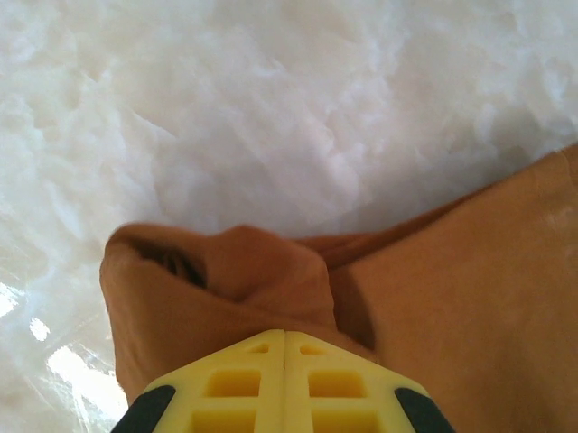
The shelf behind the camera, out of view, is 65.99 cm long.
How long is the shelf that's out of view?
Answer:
The shelf is 65.99 cm long.
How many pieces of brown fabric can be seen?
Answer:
Just one
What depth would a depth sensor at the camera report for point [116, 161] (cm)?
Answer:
17.1 centimeters
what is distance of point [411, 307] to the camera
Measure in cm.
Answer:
18.0 centimeters
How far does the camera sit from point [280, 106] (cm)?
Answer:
18.6 centimeters
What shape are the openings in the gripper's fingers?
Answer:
The openings are roughly rectangular, with some slanted edges.
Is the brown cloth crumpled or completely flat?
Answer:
Crumpled
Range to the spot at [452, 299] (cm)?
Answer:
18.8 centimeters
